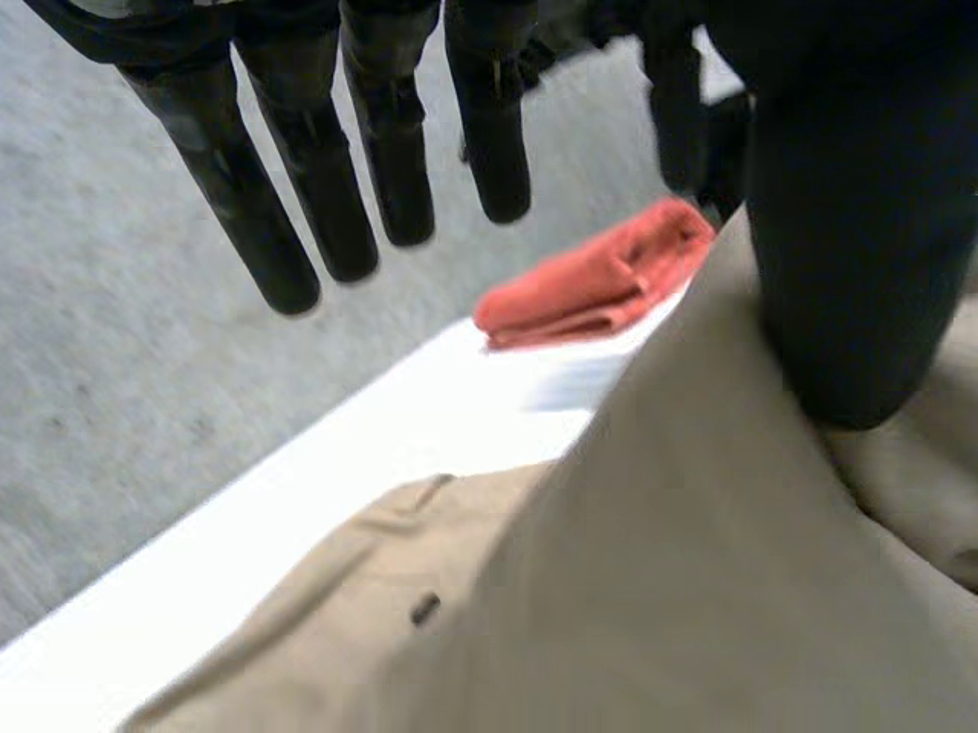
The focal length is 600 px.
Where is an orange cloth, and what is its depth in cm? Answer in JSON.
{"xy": [596, 289], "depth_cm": 56.1}
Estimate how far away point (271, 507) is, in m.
0.543
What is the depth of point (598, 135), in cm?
137.5
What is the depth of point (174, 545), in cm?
57.4
